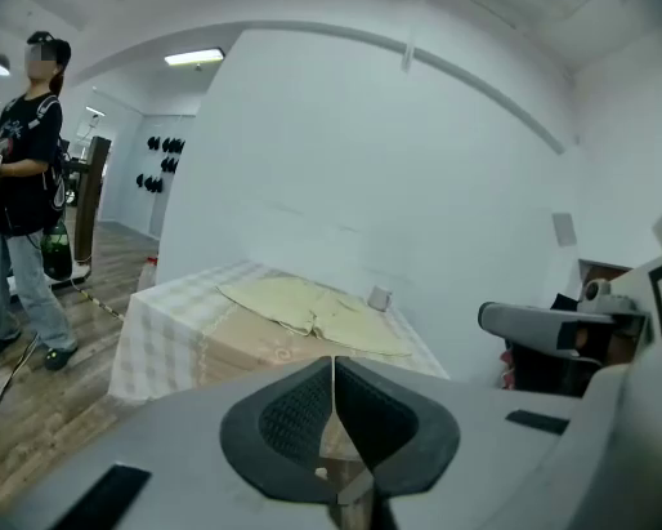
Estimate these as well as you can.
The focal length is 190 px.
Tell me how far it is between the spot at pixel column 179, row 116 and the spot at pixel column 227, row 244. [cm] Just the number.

376.4

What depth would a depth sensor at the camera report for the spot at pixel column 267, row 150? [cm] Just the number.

83.8

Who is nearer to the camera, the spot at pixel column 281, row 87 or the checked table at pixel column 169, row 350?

checked table at pixel column 169, row 350

